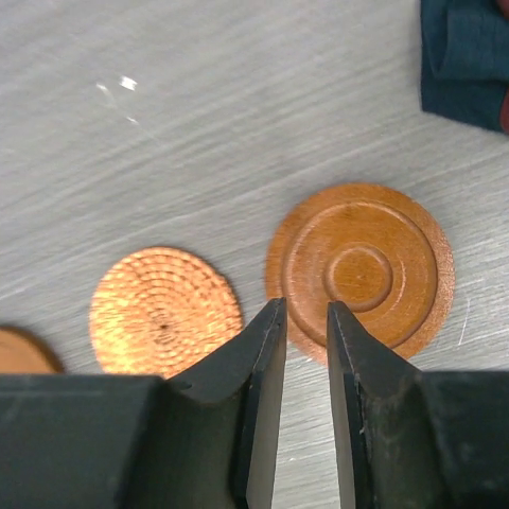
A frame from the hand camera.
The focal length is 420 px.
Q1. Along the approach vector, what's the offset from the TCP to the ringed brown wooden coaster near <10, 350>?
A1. 0.052m

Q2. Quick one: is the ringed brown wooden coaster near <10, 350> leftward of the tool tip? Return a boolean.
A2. true

